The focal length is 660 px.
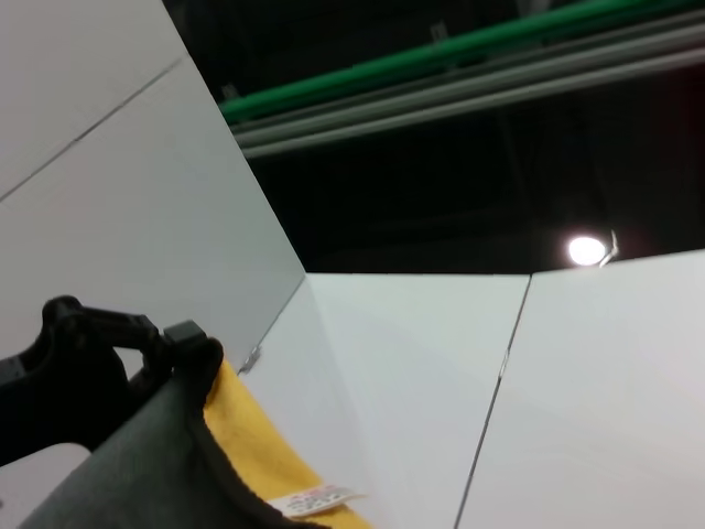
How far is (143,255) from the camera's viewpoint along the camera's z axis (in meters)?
0.840

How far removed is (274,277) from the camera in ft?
3.453

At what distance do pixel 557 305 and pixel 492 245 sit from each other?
1919mm

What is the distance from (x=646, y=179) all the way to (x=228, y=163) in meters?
1.734

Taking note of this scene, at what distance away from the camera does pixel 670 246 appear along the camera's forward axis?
2360mm

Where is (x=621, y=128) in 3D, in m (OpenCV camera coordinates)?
(0.849, -0.448, 2.185)

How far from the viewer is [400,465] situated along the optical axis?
0.760 m

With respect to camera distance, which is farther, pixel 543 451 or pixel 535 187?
pixel 535 187

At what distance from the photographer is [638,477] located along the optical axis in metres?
0.658

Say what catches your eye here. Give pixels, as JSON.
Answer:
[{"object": "small white tag", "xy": [314, 504]}]

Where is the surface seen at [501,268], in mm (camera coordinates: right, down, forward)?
(570, 8, 2688)

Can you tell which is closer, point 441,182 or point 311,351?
point 311,351

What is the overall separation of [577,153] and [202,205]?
5.674 ft

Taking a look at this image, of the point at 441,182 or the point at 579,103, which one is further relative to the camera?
the point at 441,182

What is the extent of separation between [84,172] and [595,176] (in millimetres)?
1963

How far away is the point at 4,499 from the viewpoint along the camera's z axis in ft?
2.225

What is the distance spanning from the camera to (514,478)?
0.702m

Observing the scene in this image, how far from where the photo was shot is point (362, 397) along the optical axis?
862 mm
